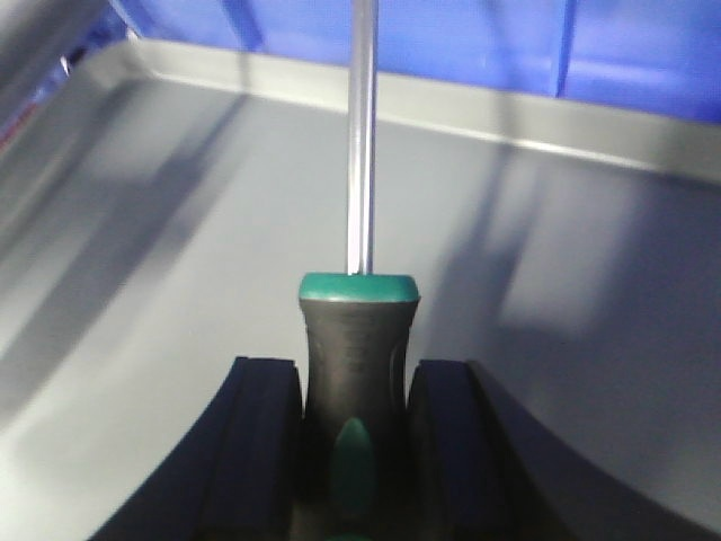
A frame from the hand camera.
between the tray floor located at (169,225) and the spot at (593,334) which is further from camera The tray floor located at (169,225)
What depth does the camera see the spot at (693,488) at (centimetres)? About 15.0 cm
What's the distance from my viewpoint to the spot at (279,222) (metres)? About 0.224 m
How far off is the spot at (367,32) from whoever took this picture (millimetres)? About 123 mm
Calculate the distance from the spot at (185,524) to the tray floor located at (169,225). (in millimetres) About 185 mm
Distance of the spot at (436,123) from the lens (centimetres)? About 22.7 cm
